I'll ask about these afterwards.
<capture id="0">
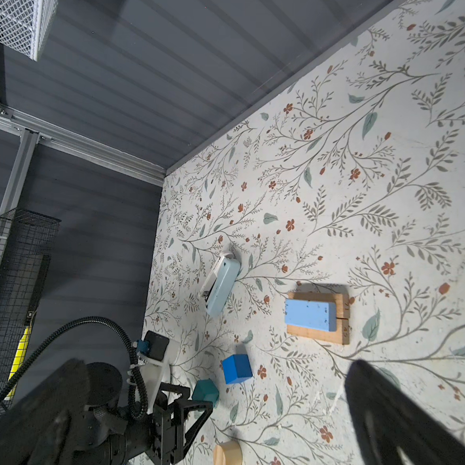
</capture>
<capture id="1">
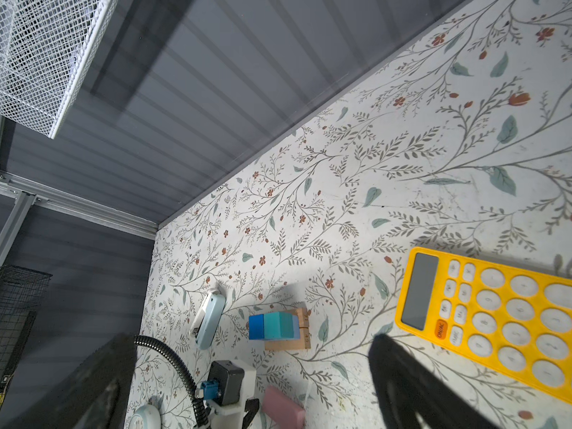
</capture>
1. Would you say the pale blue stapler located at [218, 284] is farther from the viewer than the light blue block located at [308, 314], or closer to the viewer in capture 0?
farther
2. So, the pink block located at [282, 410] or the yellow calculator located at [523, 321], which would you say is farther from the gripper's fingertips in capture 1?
pink block
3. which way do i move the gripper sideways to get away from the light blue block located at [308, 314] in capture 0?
left
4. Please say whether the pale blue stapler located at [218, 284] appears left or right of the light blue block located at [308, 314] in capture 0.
left
